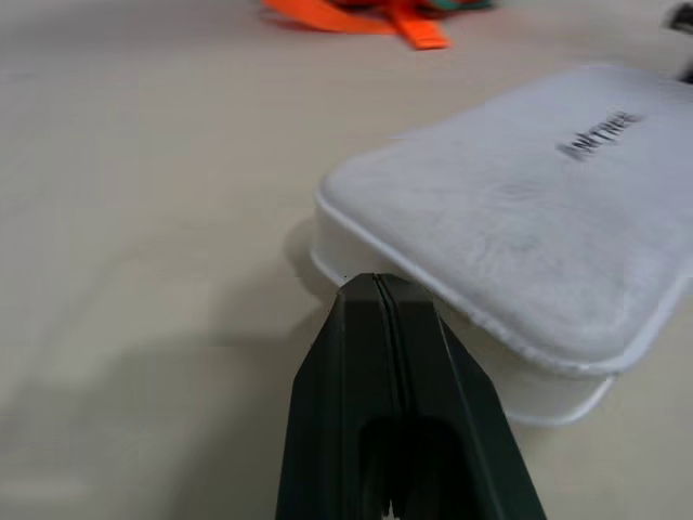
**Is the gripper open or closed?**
It looks closed.

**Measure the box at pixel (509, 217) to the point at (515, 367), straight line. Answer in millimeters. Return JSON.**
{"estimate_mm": 39}

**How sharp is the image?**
The image is somewhat blurry, especially in the background.

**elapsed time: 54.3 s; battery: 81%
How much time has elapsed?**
The elapsed time is 54.3 s.

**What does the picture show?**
A dark gripper points at a white zippered-looking case with dark lettering on a pale surface, with a bright orange strap-like item behind it.

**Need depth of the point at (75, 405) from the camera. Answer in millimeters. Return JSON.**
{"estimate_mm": 104}

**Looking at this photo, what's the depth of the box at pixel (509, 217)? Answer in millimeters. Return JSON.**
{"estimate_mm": 106}

